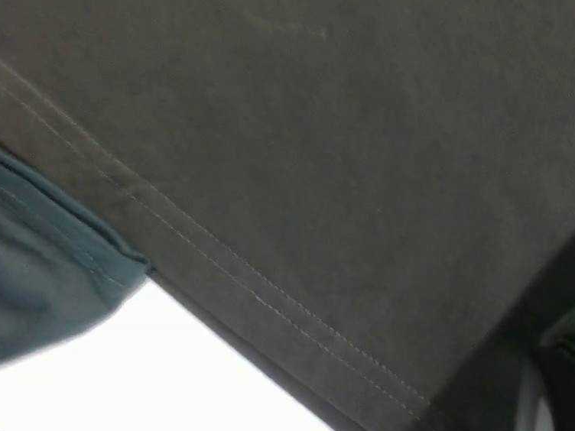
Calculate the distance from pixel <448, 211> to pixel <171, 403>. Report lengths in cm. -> approximately 11.8 centimetres
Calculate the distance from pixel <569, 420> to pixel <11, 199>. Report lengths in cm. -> approximately 20.1 centimetres
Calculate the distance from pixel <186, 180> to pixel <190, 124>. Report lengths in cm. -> approximately 1.9 centimetres
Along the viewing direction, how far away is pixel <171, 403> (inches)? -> approximately 9.7 inches
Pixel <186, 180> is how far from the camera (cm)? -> approximately 23.5 centimetres
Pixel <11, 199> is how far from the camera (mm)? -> approximately 240 millimetres
